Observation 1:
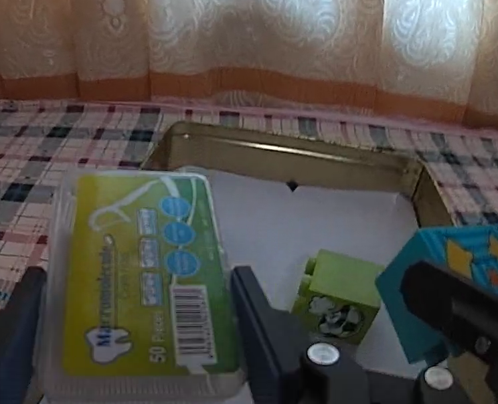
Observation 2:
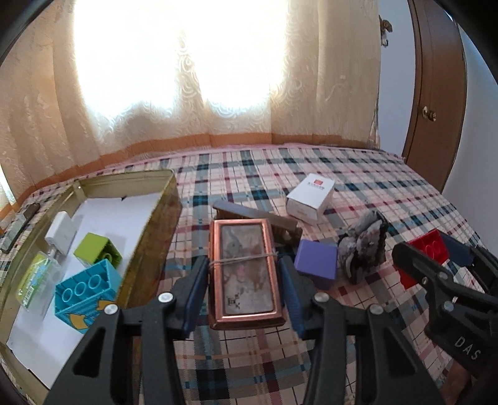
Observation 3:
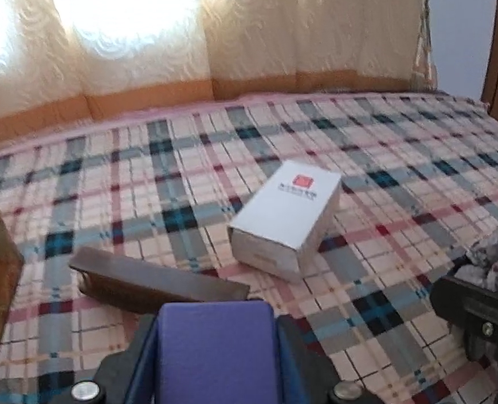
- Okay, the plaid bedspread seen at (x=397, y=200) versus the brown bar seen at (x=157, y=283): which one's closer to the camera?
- The brown bar.
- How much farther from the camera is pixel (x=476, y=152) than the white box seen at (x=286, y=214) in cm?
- Approximately 14.3 centimetres.
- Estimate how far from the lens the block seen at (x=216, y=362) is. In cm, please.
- Approximately 9.7 centimetres.
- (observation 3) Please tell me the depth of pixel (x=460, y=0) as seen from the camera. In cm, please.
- Approximately 48.6 centimetres.
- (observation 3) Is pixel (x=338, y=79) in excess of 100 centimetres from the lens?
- No.
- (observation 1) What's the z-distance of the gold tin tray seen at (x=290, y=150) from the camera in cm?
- Approximately 30.4 centimetres.
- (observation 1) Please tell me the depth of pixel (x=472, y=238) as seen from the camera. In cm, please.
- Approximately 14.6 centimetres.
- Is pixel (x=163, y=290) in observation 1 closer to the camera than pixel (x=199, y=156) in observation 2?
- Yes.
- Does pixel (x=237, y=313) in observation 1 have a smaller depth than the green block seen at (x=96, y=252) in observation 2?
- Yes.
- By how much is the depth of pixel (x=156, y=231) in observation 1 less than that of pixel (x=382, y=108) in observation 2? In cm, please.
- 32.1 centimetres.
